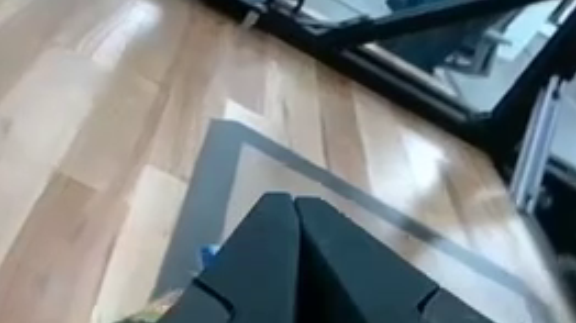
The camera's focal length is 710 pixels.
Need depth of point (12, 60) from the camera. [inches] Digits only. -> 17.5
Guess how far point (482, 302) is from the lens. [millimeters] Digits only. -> 535
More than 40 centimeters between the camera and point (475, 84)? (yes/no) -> yes
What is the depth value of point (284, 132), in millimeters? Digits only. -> 586
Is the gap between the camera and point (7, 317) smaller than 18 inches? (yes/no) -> yes
